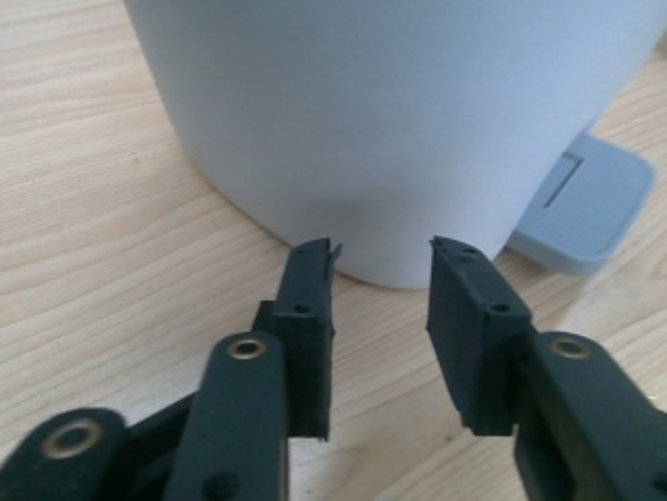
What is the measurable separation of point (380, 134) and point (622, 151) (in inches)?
4.98

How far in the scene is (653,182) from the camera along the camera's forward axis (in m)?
0.177

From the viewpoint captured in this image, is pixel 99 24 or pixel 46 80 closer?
pixel 46 80

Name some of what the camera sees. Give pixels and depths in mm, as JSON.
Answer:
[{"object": "bin wall", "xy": [394, 115], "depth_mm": 114}, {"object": "pedal", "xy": [590, 205], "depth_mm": 172}]

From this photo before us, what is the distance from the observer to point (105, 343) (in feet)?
0.555

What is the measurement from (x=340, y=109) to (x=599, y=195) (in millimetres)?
117

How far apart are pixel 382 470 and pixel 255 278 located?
8.7cm

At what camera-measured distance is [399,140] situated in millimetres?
121

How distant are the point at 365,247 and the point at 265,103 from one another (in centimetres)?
6.2

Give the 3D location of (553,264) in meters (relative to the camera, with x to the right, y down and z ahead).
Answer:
(0.082, 0.005, 0.167)

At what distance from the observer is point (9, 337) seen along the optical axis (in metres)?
0.170

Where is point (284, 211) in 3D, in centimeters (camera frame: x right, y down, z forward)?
(-1.8, -1.4, 17.0)

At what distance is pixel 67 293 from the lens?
0.594 ft

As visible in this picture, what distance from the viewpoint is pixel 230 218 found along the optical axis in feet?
0.670

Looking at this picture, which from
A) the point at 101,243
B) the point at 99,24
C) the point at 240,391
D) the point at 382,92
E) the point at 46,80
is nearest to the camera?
the point at 240,391

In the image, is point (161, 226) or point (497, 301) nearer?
point (497, 301)

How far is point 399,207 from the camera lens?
0.140 m

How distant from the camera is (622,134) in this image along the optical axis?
239mm
